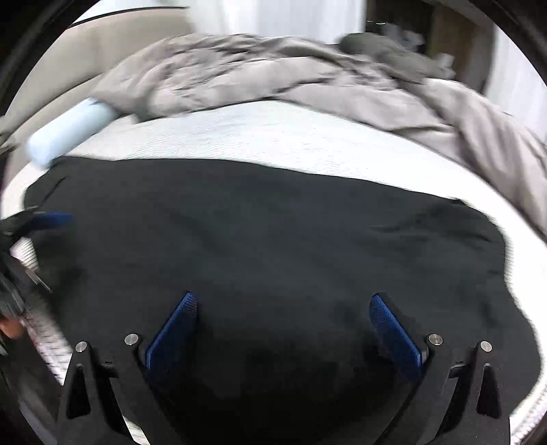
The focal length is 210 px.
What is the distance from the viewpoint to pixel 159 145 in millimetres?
376

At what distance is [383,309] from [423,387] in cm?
5.5

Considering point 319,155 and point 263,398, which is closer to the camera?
point 263,398

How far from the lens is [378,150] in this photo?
358 mm

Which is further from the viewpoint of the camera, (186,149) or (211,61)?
(211,61)

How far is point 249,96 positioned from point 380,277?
26.20 inches

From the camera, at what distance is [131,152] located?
0.368 meters

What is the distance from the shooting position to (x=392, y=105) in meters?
0.446

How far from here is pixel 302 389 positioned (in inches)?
3.55

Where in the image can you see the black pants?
(259, 233)

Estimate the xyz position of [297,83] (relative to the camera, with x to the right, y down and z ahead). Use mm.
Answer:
(49, -504, 569)

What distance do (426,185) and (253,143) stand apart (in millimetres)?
311

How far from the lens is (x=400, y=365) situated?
68 mm

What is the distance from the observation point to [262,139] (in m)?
0.370

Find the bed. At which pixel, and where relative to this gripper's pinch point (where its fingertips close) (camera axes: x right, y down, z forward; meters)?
[273, 136], offset (-0.018, -0.227, 0.249)

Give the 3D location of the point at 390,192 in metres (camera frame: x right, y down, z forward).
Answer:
(0.125, -0.051, 0.223)

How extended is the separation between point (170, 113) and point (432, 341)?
0.771 metres

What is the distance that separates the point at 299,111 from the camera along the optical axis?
51.1cm

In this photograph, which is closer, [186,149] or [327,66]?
[186,149]
